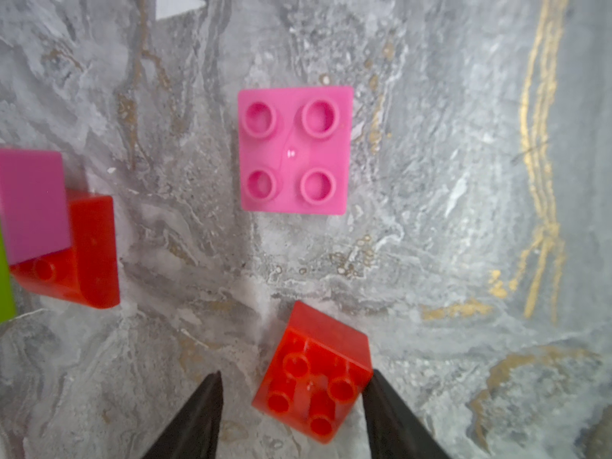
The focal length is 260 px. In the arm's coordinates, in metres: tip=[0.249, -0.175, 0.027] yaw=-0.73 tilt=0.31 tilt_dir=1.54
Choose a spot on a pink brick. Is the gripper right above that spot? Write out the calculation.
Pink brick: at (293, 122)
Spot straight below the gripper: (293, 382)
Offset right in the picture ~ 0.002 m
Offset up in the picture ~ 0.082 m
Picture right, in the arm's axes = (cos(yaw), sin(yaw)) = (cos(-0.73), sin(-0.73)) = (0.745, -0.667)
Picture up, in the arm's axes = (-sin(yaw), cos(yaw)) = (0.667, 0.745)
Move = offset right * picture right + offset up * picture up = 0.002 * (0.745, -0.667) + 0.082 * (0.667, 0.745) = (0.056, 0.060) m
New position = tip + move = (0.249, -0.175) + (0.056, 0.060) = (0.305, -0.115) m
Length of the move = sqrt(0.056**2 + 0.060**2) = 0.082 m
Lined up (within 0.02 m)? 0.082 >= 0.02, so no
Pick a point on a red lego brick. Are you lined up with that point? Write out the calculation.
Red lego brick: at (318, 373)
Spot straight below the gripper: (293, 382)
Offset right in the picture ~ 0.010 m
Offset up in the picture ~ 0.010 m
Picture right, in the arm's axes = (cos(yaw), sin(yaw)) = (cos(-0.73), sin(-0.73)) = (0.745, -0.667)
Picture up, in the arm's axes = (-sin(yaw), cos(yaw)) = (0.667, 0.745)
Move = offset right * picture right + offset up * picture up = 0.010 * (0.745, -0.667) + 0.010 * (0.667, 0.745) = (0.014, 0.001) m
New position = tip + move = (0.249, -0.175) + (0.014, 0.001) = (0.263, -0.174) m
Length of the move = sqrt(0.014**2 + 0.001**2) = 0.014 m
Lined up (within 0.02 m)? 0.014 < 0.02, so yes
